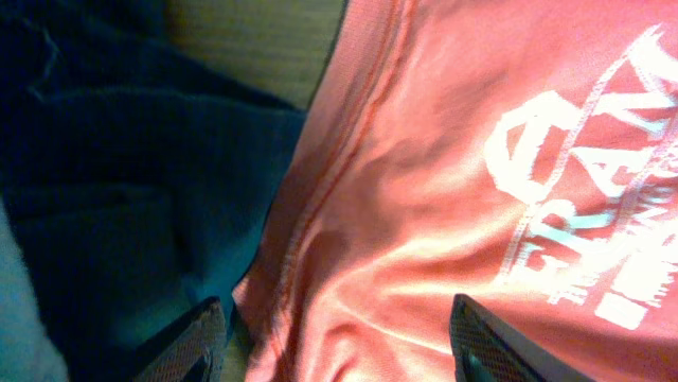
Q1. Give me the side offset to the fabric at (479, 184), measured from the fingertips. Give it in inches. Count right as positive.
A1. 2

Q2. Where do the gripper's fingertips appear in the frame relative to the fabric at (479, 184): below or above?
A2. below

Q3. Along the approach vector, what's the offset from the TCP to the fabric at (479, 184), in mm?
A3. 48

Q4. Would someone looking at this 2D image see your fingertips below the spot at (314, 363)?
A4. no

